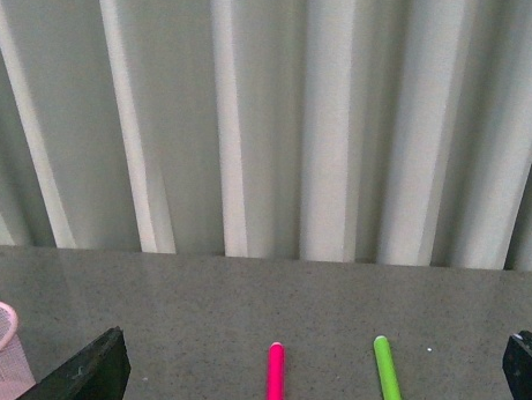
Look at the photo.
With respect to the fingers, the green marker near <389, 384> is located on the right.
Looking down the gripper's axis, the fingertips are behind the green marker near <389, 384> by 23 centimetres.
